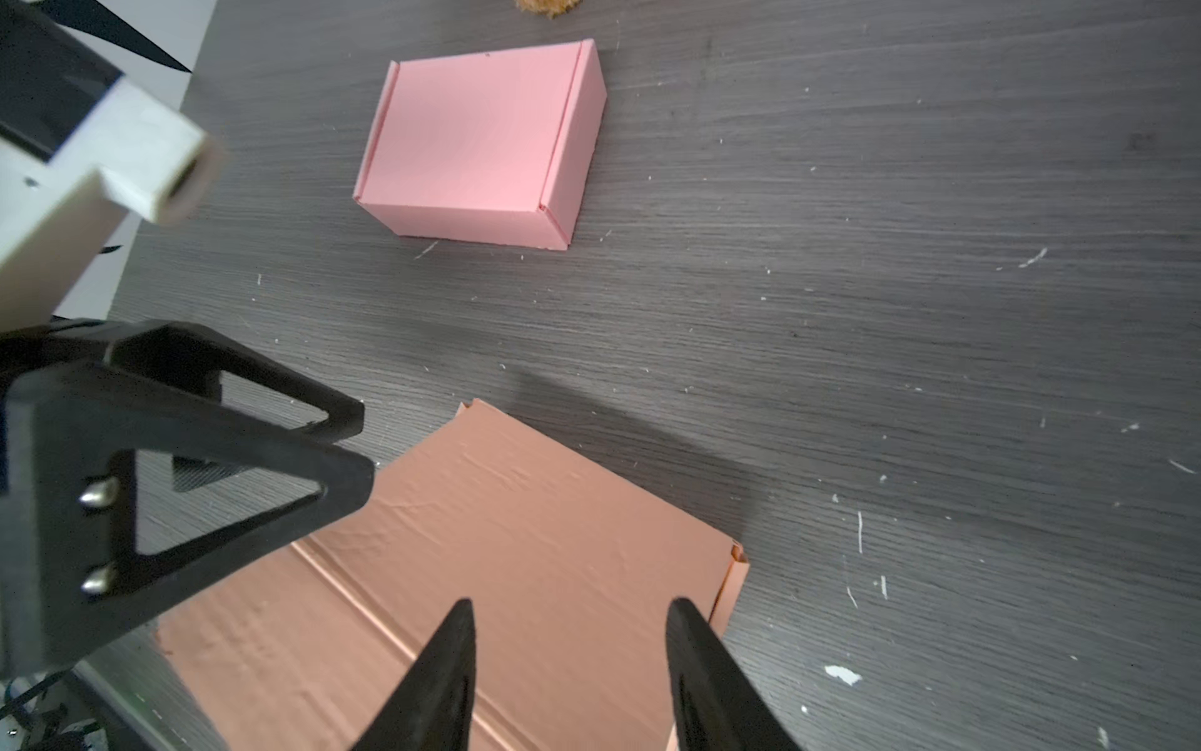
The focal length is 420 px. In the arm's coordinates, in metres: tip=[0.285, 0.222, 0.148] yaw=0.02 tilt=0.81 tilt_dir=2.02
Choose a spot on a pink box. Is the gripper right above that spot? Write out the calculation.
Pink box: at (481, 142)
Where the gripper would land: (644, 567)
Gap right in the image ≈ -0.095 m
Gap up in the image ≈ 0.222 m
Image right, in the arm's axes = (cos(yaw), sin(yaw)) = (cos(0.02), sin(0.02)) = (1.000, 0.020)
Image up, in the arm's axes = (-sin(yaw), cos(yaw)) = (-0.020, 1.000)
Move = gap right × image right + gap up × image up = -0.095 × (1.000, 0.020) + 0.222 × (-0.020, 1.000) = (-0.099, 0.220) m
Target = tip + move = (0.285, 0.222) + (-0.099, 0.220) = (0.186, 0.442) m
Length of the move = √((-0.099)² + 0.220²) = 0.241 m
Lined up (within 0.02 m)? 0.241 ≥ 0.02, so no
